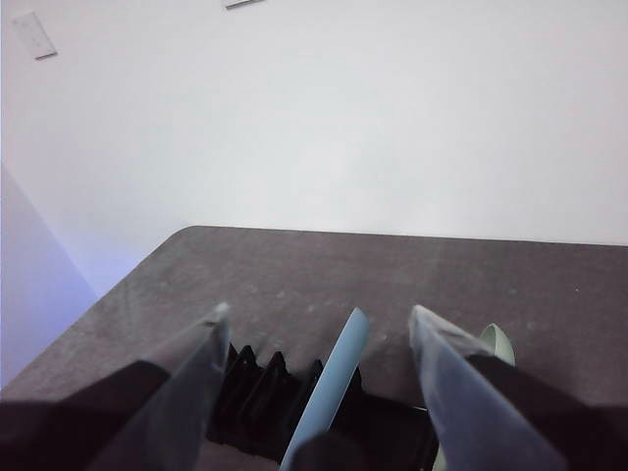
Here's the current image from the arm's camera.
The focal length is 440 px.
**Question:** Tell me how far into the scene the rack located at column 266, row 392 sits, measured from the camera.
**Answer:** About 620 mm from the camera.

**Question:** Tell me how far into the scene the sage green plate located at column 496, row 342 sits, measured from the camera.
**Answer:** About 402 mm from the camera.

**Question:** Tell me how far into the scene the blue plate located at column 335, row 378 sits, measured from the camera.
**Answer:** About 423 mm from the camera.

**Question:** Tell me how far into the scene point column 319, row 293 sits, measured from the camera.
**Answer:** About 796 mm from the camera.

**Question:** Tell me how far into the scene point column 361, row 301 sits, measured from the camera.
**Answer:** About 752 mm from the camera.

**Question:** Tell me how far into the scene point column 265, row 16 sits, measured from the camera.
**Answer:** About 733 mm from the camera.

